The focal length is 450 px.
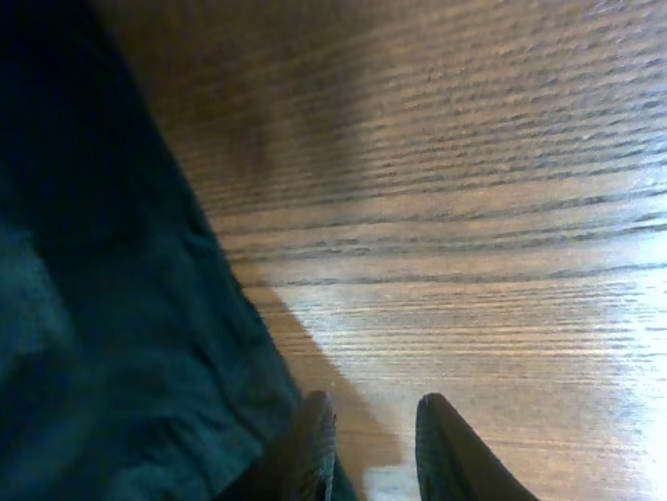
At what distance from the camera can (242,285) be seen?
6.30 inches

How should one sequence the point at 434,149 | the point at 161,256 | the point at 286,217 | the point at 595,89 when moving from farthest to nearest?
the point at 161,256, the point at 286,217, the point at 434,149, the point at 595,89

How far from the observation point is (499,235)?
11.3cm

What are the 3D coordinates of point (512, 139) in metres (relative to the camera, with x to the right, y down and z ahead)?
(0.041, -0.025, 0.100)

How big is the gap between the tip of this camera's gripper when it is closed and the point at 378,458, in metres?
0.11

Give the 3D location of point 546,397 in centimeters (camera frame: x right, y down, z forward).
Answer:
(6.7, 4.6, 13.6)

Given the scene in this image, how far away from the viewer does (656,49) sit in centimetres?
8.0

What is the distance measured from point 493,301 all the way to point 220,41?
0.10 meters

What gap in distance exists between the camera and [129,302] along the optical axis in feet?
0.53

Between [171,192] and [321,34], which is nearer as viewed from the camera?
[321,34]

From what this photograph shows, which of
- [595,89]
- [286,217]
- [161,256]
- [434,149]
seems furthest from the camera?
[161,256]

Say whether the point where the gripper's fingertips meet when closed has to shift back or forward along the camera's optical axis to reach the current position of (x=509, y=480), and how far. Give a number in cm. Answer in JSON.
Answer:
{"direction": "back", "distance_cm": 3.7}

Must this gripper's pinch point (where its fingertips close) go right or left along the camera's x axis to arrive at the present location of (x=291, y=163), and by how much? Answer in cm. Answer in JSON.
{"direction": "left", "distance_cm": 2.0}

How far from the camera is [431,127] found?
0.10 meters

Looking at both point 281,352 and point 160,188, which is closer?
point 160,188

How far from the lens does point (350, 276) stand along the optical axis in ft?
0.46

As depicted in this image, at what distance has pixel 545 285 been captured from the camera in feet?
0.38

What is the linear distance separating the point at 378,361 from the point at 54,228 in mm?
110

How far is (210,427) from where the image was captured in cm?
18.7

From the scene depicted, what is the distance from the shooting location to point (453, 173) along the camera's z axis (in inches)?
4.29

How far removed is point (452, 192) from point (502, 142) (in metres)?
0.02

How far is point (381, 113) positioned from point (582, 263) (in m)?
0.06

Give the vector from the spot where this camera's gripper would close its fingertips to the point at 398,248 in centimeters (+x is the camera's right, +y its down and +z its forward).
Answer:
(1.0, -3.5, 3.3)

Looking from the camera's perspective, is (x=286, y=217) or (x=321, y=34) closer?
(x=321, y=34)

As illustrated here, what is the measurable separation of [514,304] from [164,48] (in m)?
0.12

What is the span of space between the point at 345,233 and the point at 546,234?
55 mm

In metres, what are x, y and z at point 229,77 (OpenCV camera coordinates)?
(-0.026, -0.045, 0.119)
